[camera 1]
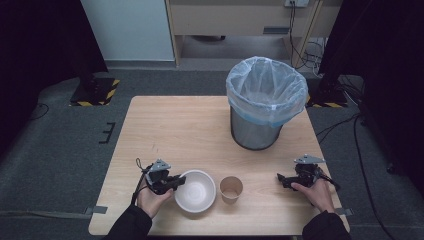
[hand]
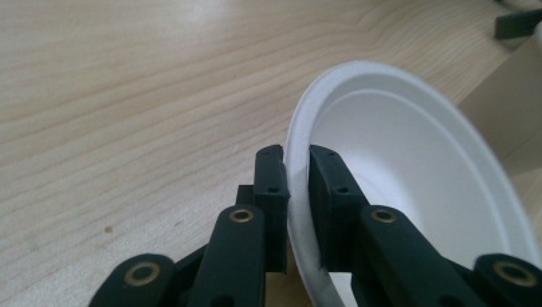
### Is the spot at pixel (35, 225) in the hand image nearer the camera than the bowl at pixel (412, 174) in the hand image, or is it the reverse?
spot at pixel (35, 225) in the hand image

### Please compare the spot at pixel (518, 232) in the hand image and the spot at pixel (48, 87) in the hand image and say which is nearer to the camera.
spot at pixel (518, 232) in the hand image

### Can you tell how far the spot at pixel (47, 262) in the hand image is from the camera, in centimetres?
10.9

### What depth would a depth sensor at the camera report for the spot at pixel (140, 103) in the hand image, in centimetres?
15.2

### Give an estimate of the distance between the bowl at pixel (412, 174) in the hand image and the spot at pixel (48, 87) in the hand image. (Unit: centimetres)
19.7

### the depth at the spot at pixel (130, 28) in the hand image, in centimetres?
17.5

